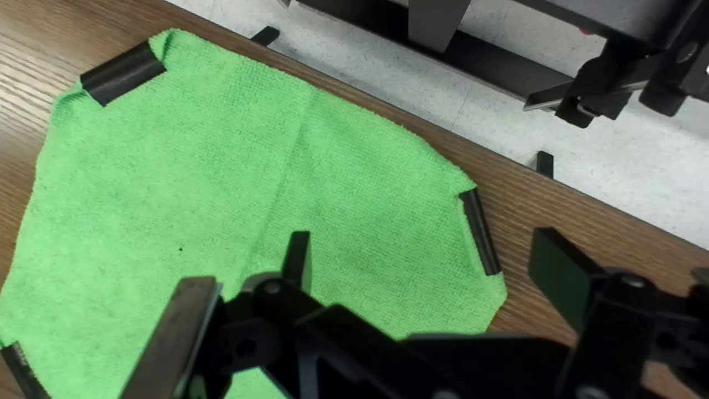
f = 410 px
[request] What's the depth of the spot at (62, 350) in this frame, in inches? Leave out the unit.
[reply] 11.1
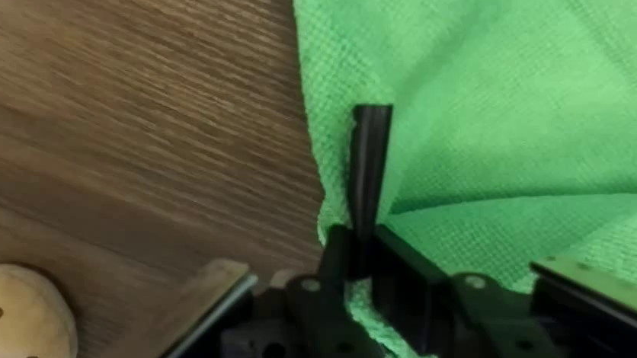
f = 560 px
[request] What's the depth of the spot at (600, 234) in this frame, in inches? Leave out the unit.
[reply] 7.7
